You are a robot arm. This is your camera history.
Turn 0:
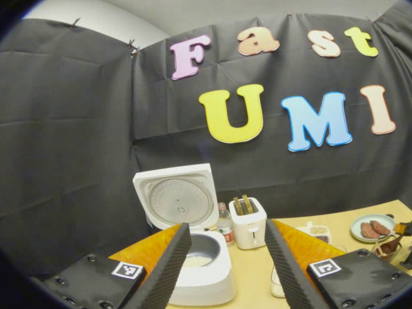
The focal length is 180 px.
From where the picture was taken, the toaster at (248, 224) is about 585 millimeters away.
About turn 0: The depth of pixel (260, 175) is 906 millimeters.
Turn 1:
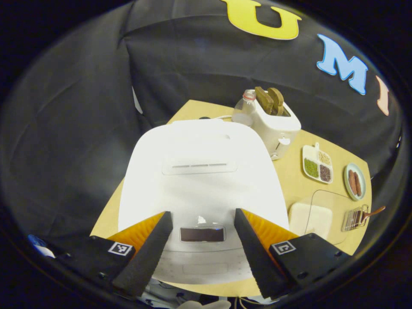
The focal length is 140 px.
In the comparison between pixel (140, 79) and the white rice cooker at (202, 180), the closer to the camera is the white rice cooker at (202, 180).
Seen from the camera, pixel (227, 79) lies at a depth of 545 millimeters.
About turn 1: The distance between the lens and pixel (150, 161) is 219 millimeters.
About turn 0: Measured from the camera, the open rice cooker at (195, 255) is 556 millimeters away.
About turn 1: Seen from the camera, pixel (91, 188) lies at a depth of 592 millimeters.
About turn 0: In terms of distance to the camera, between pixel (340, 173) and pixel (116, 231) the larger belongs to pixel (116, 231).
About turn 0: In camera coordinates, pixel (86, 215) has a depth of 733 millimeters.
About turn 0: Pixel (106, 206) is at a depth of 871 millimeters.
